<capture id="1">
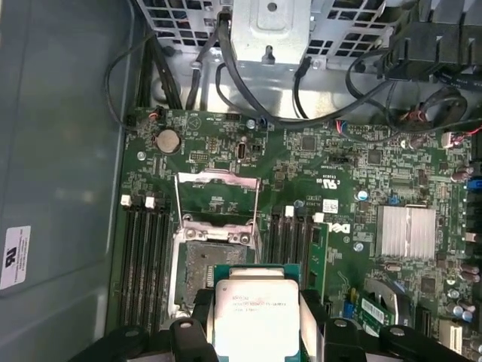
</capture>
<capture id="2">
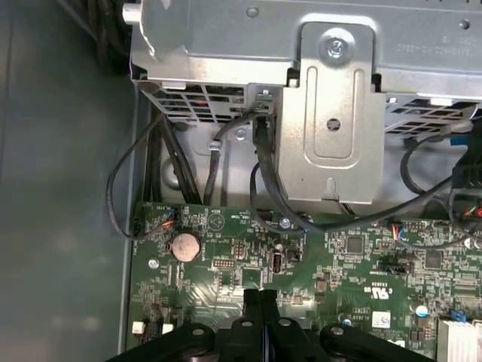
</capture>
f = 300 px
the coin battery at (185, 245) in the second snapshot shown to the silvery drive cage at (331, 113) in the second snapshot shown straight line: 5 in.
